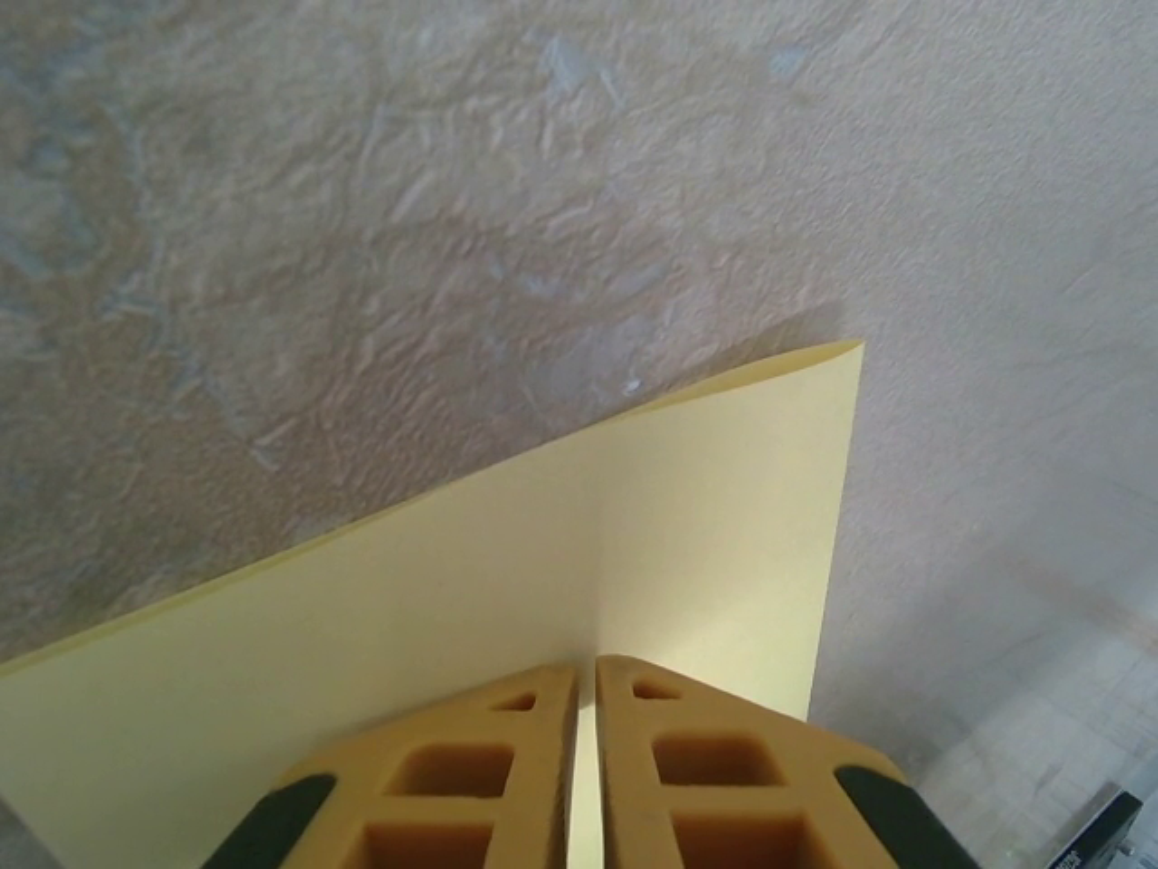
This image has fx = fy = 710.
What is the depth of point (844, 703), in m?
0.144
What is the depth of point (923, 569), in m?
0.140
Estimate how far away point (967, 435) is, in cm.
12.7
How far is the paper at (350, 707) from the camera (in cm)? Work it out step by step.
Actual size ≈ 10.3 cm
Endpoints: (36, 831), (837, 516)
Size in pixels = √((837 - 36)² + (831 - 516)²) = 861 px
Distance from the camera = focal length · actual size / size in pixels = 710 · 10.3 / 861 = 8.5 cm
